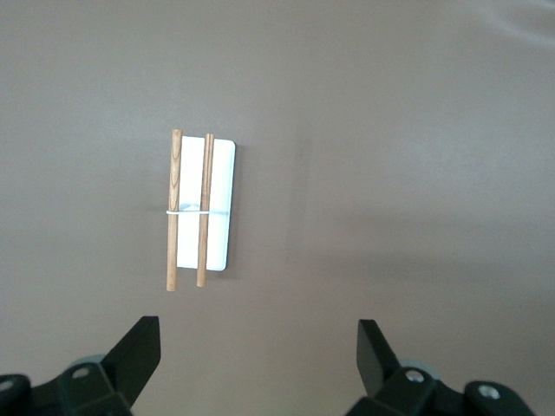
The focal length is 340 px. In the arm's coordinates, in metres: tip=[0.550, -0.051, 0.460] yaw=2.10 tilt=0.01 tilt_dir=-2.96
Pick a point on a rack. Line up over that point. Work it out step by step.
Rack: at (205, 208)
Spot straight below the gripper: (274, 226)
Offset right in the image ~ -0.104 m
Offset up in the image ~ 0.041 m
Image right, in the arm's axes = (cos(yaw), sin(yaw)) = (cos(2.10), sin(2.10)) = (-0.505, 0.863)
Image up, in the arm's axes = (-sin(yaw), cos(yaw)) = (-0.863, -0.505)
Move = offset right * image right + offset up * image up = -0.104 * (-0.505, 0.863) + 0.041 * (-0.863, -0.505) = (0.017, -0.110) m
Goal = tip + move = (0.550, -0.051) + (0.017, -0.110) = (0.567, -0.161) m
Length of the move = sqrt(0.017**2 + (-0.110)**2) = 0.111 m
Lined up before the move (within 0.02 m)? 0.111 >= 0.02, so no
